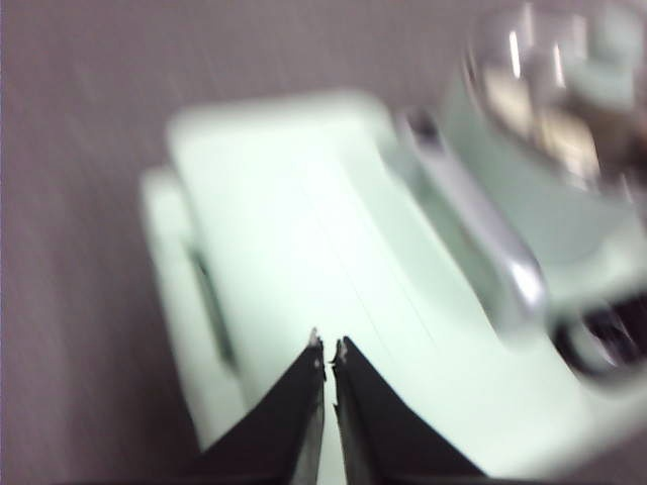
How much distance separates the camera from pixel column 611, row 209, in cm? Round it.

28 centimeters

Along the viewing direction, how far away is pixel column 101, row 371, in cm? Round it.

29 centimeters

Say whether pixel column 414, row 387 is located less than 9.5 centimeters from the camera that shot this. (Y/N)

N

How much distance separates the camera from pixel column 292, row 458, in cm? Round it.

7 centimeters

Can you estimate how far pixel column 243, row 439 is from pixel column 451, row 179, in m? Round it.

0.22 meters

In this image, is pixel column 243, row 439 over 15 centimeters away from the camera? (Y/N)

N

